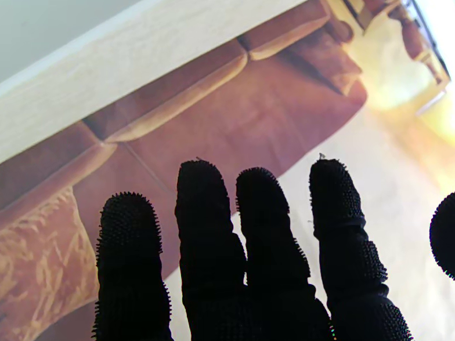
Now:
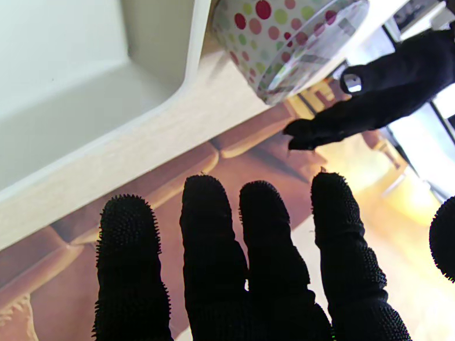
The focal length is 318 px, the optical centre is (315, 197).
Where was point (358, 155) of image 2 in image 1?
[397, 65]
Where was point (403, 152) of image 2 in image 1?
[446, 67]
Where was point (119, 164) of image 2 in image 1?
[146, 56]
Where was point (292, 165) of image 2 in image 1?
[324, 73]
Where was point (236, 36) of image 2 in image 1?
out of view
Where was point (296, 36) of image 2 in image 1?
out of view
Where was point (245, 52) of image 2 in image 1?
out of view
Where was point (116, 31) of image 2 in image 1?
out of view
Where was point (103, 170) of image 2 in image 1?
[130, 62]
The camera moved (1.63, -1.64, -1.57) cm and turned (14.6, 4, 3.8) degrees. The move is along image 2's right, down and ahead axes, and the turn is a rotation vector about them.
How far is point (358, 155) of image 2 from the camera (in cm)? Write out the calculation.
In image 1: (397, 65)
Lens distortion: small
With the camera's turn undone = (397, 65) rotated by (-14.6, -4, -3.8) degrees = (363, 150)
Shift in x = 363 - 358 = 5 px, too small to triangulate
Depth by eye ≈ 115.9 cm
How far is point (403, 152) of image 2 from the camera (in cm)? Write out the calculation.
In image 1: (446, 67)
Lens distortion: small
With the camera's turn undone = (446, 67) rotated by (-14.6, -4, -3.8) degrees = (407, 150)
Shift in x = 407 - 403 = 4 px, too small to triangulate
Depth by eye ≈ 130.9 cm
